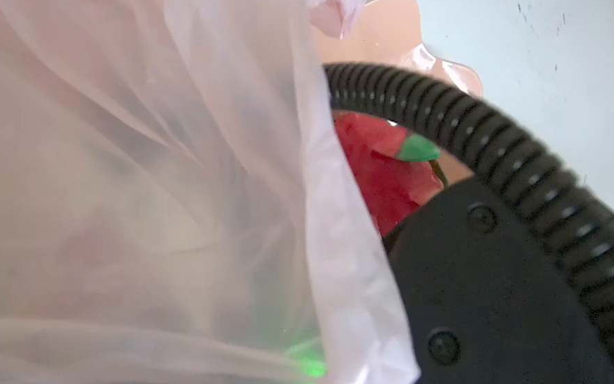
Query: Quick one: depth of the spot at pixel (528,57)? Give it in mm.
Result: It's 581 millimetres away.
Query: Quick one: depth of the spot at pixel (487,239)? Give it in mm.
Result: It's 90 millimetres away.
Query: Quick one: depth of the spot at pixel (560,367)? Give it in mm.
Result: It's 82 millimetres away.
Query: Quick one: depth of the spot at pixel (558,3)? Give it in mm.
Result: It's 630 millimetres away.
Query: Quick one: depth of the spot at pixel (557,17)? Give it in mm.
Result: It's 627 millimetres away.
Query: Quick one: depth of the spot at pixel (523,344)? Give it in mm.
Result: It's 85 millimetres away.
